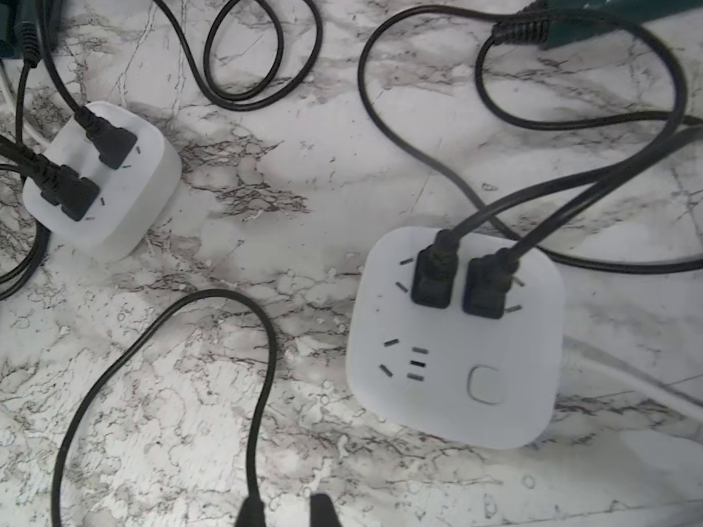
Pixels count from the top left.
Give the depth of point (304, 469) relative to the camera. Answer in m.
0.227 m.

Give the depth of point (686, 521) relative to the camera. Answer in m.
0.208 m.

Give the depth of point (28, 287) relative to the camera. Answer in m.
0.287 m.

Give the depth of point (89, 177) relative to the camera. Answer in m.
0.275 m.

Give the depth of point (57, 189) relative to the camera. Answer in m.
0.250 m.

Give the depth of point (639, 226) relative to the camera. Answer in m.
0.258 m.

